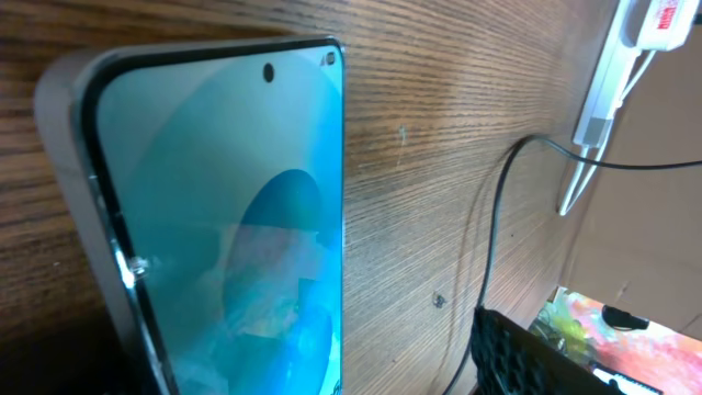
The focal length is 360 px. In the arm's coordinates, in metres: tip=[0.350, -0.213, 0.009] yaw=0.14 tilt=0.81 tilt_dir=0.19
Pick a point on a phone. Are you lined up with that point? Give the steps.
Phone: pixel (191, 130)
Going straight down, the gripper lands at: (313, 299)
Gap right in the image: about -0.029 m
Gap up in the image: about 0.056 m
Image right, in the arm's axes = (cos(yaw), sin(yaw)) = (cos(0.14), sin(0.14)) = (0.990, 0.140)
Image up, in the arm's axes = (-sin(yaw), cos(yaw)) = (-0.140, 0.990)
Move = gap right * image right + gap up * image up = -0.029 * (0.990, 0.140) + 0.056 * (-0.140, 0.990) = (-0.037, 0.051) m
New position = tip + move = (0.350, -0.213) + (-0.037, 0.051) = (0.313, -0.162) m
Length of the move = sqrt((-0.037)^2 + 0.051^2) = 0.063 m
Lined up (within 0.02 m)? 0.063 >= 0.02, so no
